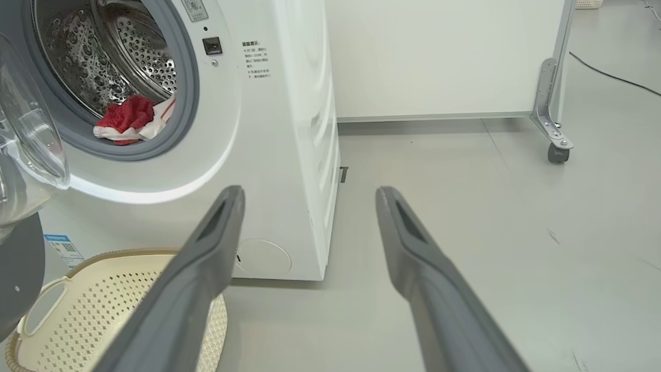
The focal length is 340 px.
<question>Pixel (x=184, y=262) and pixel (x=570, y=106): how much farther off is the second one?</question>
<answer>about 106.9cm</answer>
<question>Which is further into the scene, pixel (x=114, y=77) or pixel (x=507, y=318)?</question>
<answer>pixel (x=114, y=77)</answer>
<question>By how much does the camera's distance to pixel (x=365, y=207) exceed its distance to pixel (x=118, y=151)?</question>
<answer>about 30.3cm</answer>
